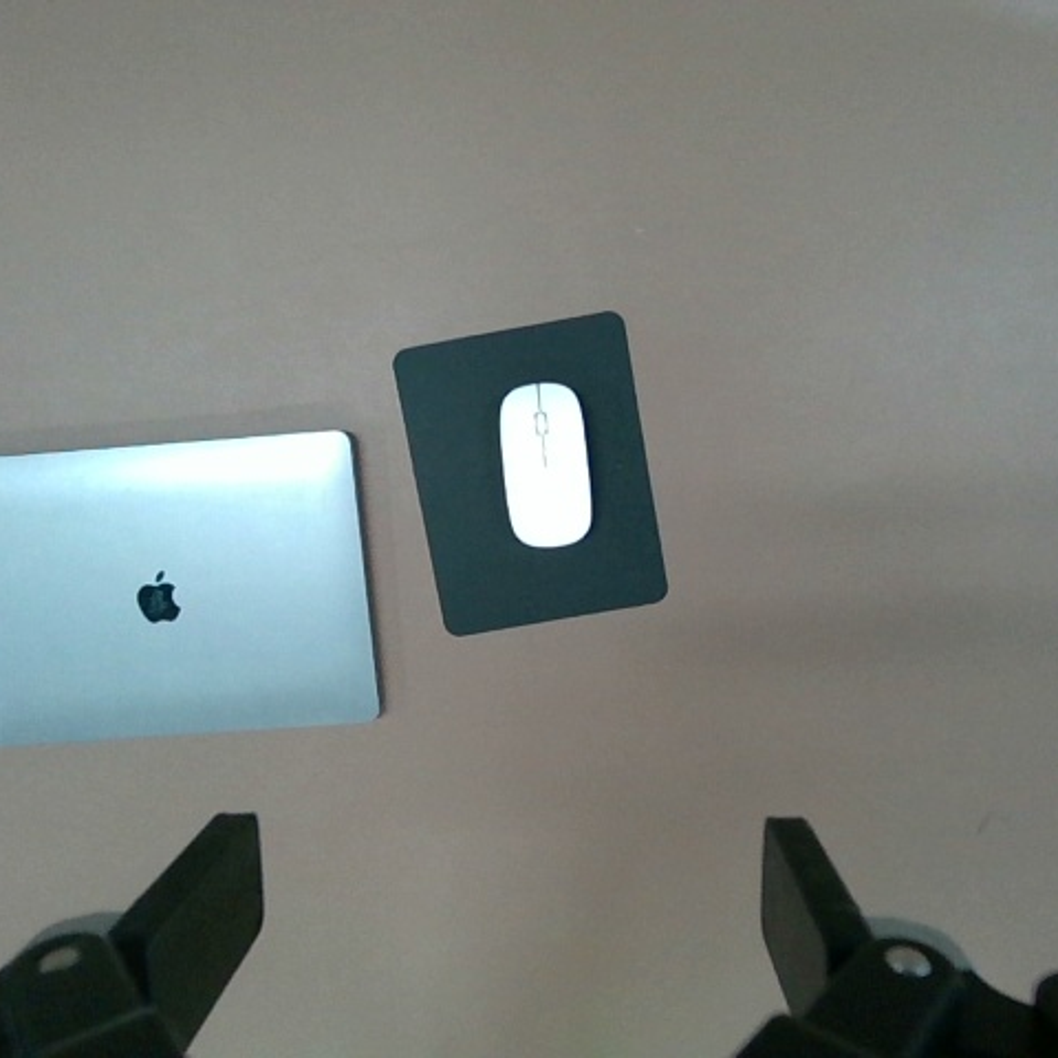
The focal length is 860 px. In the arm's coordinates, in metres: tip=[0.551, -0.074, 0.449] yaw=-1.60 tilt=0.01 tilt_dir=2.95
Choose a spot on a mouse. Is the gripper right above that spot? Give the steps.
Mouse: at (541, 413)
Going straight down, the gripper lands at: (552, 564)
Offset right in the image: about -0.005 m
Offset up in the image: about 0.107 m
Image right, in the arm's axes = (cos(yaw), sin(yaw)) = (cos(-1.60), sin(-1.60)) = (-0.029, -1.000)
Image up, in the arm's axes = (-sin(yaw), cos(yaw)) = (1.000, -0.029)
Move = offset right * image right + offset up * image up = -0.005 * (-0.029, -1.000) + 0.107 * (1.000, -0.029) = (0.107, 0.002) m
Goal = tip + move = (0.551, -0.074) + (0.107, 0.002) = (0.658, -0.072) m
Distance to move = sqrt(0.107^2 + 0.002^2) = 0.107 m
Lined up (within 0.02 m)? 0.107 >= 0.02, so no
